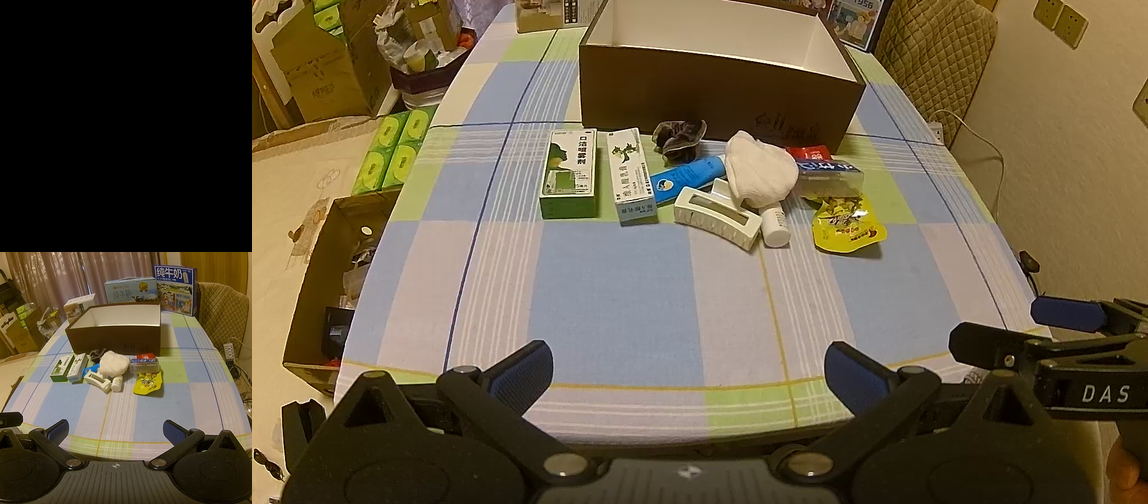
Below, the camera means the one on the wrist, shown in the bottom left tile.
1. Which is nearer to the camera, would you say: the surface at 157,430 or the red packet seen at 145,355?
The surface at 157,430.
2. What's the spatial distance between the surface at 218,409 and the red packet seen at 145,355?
Approximately 27.8 cm.
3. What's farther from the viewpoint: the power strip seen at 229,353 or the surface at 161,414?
The power strip seen at 229,353.
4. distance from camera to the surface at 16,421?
Approximately 14.0 cm.
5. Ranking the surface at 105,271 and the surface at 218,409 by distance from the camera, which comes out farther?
The surface at 105,271.
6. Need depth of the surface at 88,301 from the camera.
Approximately 70.1 cm.
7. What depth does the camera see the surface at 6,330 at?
Approximately 102.1 cm.
